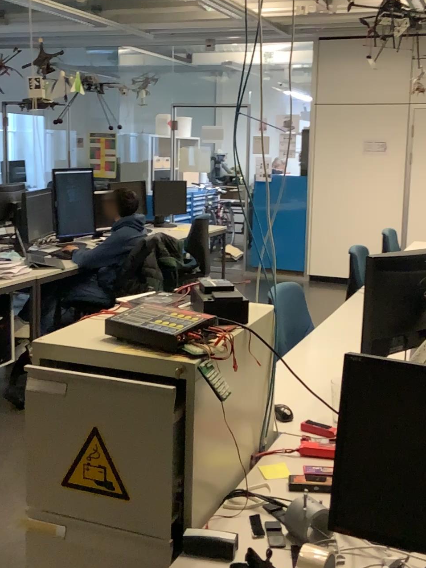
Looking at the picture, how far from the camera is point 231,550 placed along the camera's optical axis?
4.84ft

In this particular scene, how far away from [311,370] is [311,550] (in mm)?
1188

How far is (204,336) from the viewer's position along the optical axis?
1680mm

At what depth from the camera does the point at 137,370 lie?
155 cm

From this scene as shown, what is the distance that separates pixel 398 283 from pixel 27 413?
131 centimetres

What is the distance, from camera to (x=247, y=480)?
184 cm

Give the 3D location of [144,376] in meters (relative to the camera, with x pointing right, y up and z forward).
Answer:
(-0.15, -0.20, 1.54)

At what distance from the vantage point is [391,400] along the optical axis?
4.49ft

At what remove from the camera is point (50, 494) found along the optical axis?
65.6 inches

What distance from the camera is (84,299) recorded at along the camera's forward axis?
456 cm

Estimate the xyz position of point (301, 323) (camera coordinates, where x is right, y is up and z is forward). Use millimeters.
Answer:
(407, -180, 3270)

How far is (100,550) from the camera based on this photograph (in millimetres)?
1628

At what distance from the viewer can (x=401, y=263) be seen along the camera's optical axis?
7.85ft

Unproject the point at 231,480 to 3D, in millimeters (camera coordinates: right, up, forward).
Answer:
(47, -489, 1815)
